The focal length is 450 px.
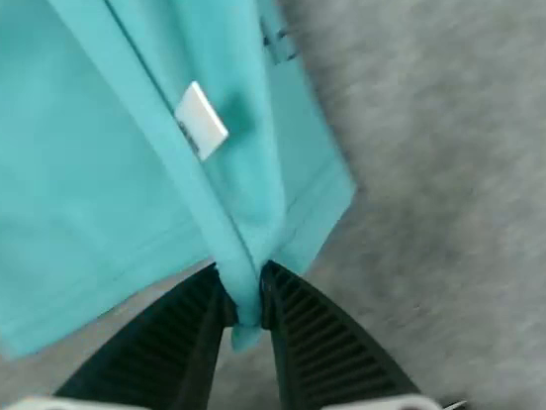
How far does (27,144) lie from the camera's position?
0.180 meters

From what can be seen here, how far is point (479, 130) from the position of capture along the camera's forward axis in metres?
0.244

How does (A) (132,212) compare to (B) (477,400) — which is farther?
(B) (477,400)

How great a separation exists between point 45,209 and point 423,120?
18.5 cm

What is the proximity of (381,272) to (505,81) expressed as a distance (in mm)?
122

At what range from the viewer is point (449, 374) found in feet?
0.923

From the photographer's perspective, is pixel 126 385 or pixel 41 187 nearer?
pixel 126 385

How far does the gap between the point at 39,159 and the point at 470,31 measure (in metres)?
0.212

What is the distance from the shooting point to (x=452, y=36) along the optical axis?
0.739 feet

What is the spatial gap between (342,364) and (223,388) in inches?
6.61

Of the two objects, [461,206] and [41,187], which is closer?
[41,187]

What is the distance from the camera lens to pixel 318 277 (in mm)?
239

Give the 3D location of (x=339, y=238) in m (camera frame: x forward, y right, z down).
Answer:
(0.237, 0.035, 0.017)

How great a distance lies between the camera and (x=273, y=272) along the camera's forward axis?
0.129m

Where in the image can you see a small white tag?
[200,122]

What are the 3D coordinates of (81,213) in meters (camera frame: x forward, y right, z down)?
(0.191, -0.082, 0.004)

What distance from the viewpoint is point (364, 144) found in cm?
22.7

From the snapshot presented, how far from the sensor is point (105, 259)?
19.8cm
